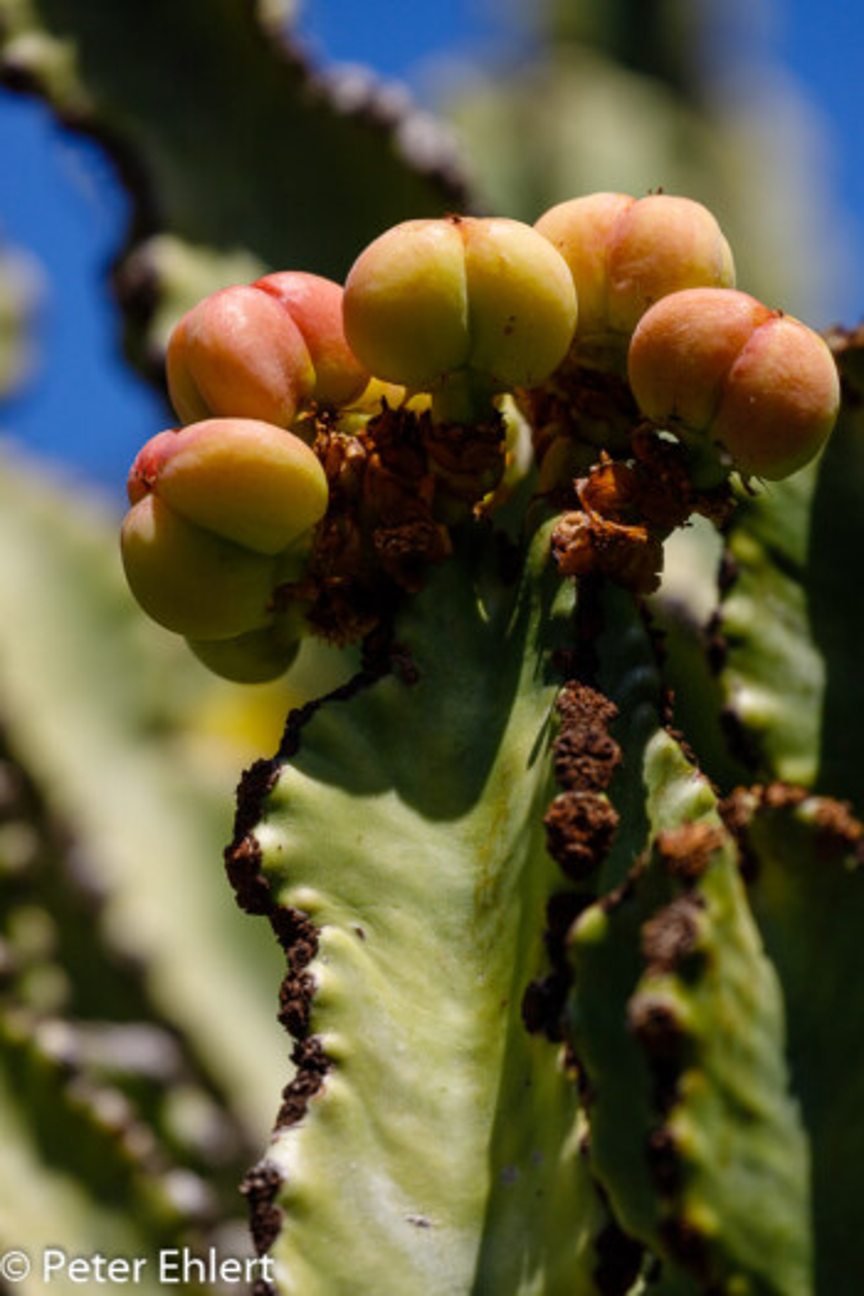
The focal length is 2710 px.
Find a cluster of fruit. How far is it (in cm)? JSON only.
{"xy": [440, 415], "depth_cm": 15.7}
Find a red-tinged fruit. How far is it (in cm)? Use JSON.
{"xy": [460, 304], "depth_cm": 15.0}
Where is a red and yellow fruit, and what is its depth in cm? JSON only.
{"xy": [736, 378], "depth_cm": 14.7}
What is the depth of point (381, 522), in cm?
15.8
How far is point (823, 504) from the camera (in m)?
0.18
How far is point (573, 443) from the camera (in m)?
0.16
